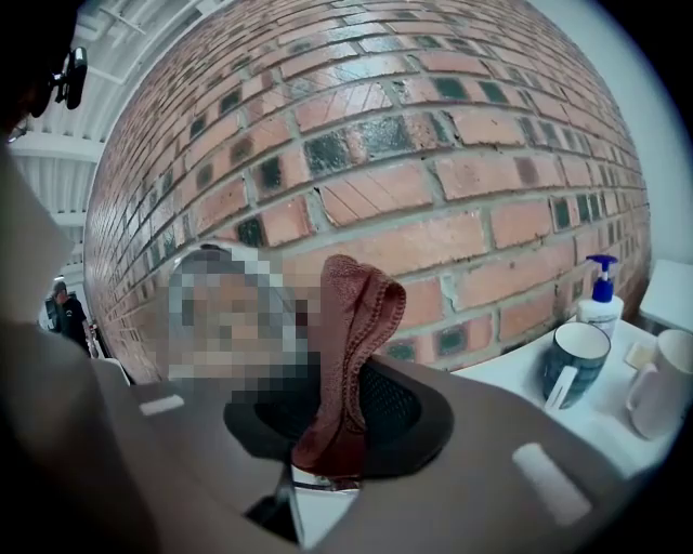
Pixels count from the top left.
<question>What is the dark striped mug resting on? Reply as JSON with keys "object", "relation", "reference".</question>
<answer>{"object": "dark striped mug", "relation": "on", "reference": "white table"}</answer>
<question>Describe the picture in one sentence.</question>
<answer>A fisheye view shows a gripper holding a reddish-brown cloth-like item in front of a brick wall, with mugs and a blue-topped pump bottle on a white table to the right and people to the left, one with a blurred face.</answer>
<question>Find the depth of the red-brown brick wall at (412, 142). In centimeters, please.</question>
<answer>14.0 cm.</answer>
